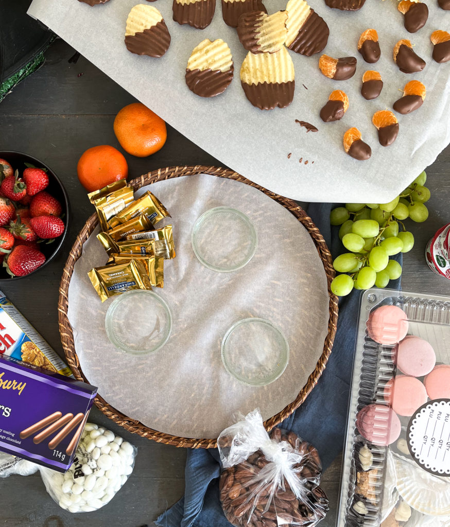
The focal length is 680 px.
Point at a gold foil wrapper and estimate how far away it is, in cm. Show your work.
Position in the image: (119, 278)
Edges: (91, 282), (147, 274)
Size in pixels = sqrt((147 - 91)^2 + (282 - 274)^2) = 57 px
Real size: about 6.7 cm
Depth = focal length * real size / size in pixels = 680 * 6.7 / 57 = 79.9 cm
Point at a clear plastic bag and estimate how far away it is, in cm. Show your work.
Position in the image: (92, 471)
Edges: (58, 504), (122, 440)
Size in pixels = sqrt((122 - 58)^2 + (504 - 440)^2) = 91 px
Real size: about 11.2 cm
Depth = focal length * real size / size in pixels = 680 * 11.2 / 91 = 83.7 cm
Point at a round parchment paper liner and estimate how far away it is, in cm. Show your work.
Position in the image: (206, 314)
Edges: (103, 411), (309, 219)
Size in pixels = sqrt((309 - 103)^2 + (411 - 219)^2) = 282 px
Real size: about 34.6 cm
Depth = focal length * real size / size in pixels = 680 * 34.6 / 282 = 83.4 cm
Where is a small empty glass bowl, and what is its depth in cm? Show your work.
Position in the image: (255, 352)
Edges: (231, 326), (278, 376)
Size in pixels = sqrt((278 - 231)^2 + (376 - 326)^2) = 69 px
Real size: about 8.5 cm
Depth = focal length * real size / size in pixels = 680 * 8.5 / 69 = 83.8 cm
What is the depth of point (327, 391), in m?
0.85
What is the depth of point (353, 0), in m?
0.78
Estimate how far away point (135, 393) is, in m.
0.83
